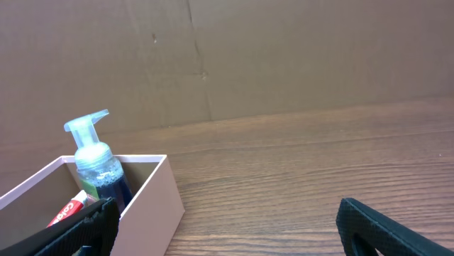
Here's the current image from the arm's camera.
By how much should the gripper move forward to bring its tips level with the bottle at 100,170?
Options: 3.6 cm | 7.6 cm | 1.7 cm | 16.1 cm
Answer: 16.1 cm
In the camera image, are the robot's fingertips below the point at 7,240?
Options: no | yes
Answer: no
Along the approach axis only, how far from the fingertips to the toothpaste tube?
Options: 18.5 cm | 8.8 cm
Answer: 18.5 cm
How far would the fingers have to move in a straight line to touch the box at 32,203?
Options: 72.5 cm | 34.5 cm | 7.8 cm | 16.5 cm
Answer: 34.5 cm
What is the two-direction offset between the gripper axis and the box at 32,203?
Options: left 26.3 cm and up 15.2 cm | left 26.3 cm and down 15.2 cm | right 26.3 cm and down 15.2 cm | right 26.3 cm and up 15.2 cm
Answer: left 26.3 cm and down 15.2 cm
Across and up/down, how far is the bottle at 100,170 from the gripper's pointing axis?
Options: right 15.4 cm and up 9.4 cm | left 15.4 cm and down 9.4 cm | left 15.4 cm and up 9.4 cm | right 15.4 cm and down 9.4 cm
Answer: left 15.4 cm and down 9.4 cm
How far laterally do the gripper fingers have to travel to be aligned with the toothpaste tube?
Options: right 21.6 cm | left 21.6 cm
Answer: left 21.6 cm
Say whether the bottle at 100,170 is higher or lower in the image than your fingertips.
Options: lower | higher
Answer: higher
